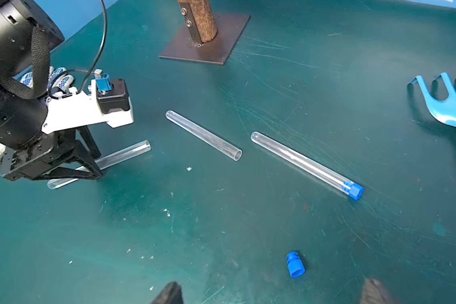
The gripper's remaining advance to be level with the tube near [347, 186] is twenty centimetres.
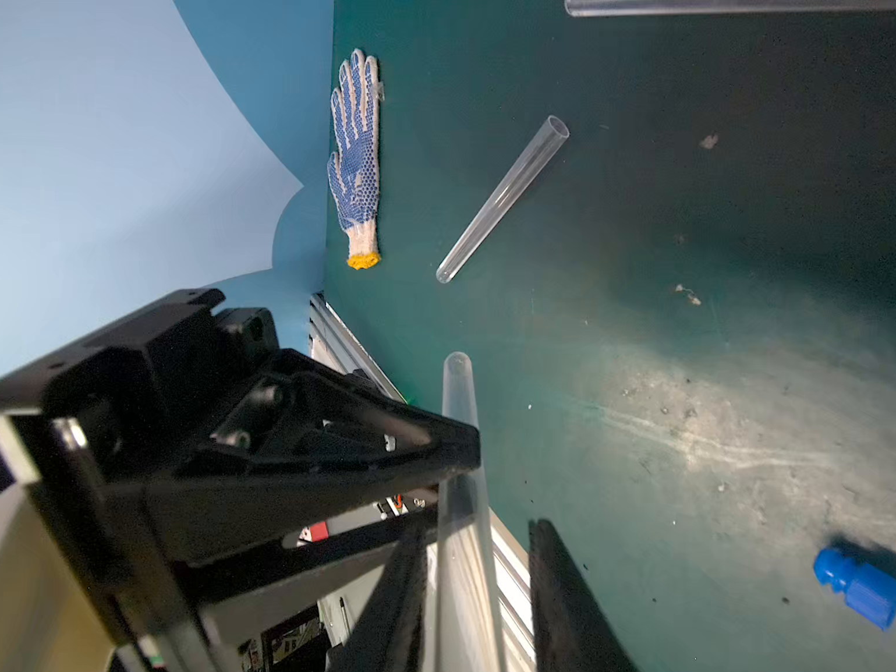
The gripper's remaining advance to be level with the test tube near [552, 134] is nineteen centimetres.
